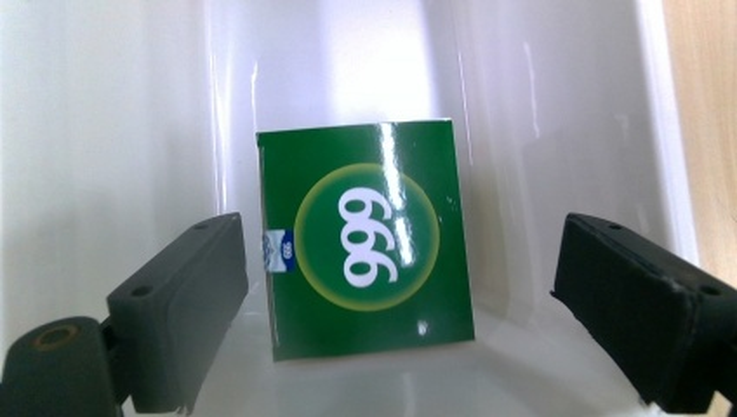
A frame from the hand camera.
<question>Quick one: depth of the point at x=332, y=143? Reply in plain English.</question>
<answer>The range from the camera to the point at x=332, y=143 is 14.6 centimeters.</answer>
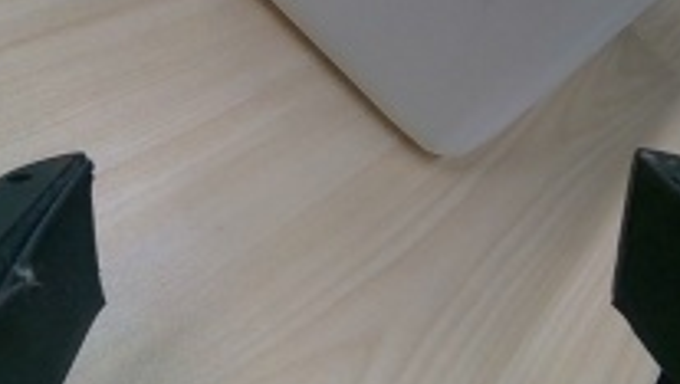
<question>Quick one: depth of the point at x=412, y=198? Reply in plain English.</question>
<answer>The range from the camera to the point at x=412, y=198 is 25.0 centimeters.</answer>
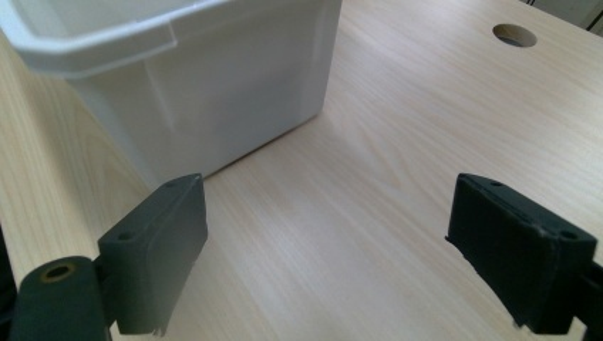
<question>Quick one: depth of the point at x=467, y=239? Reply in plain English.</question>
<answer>The range from the camera to the point at x=467, y=239 is 9.1 centimeters.</answer>
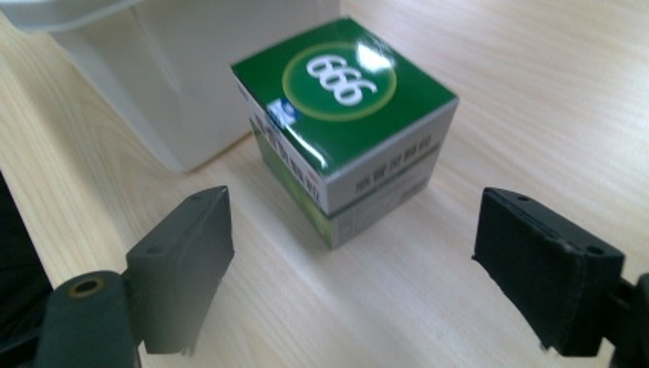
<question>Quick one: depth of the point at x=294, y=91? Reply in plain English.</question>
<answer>The range from the camera to the point at x=294, y=91 is 15.5 centimeters.</answer>
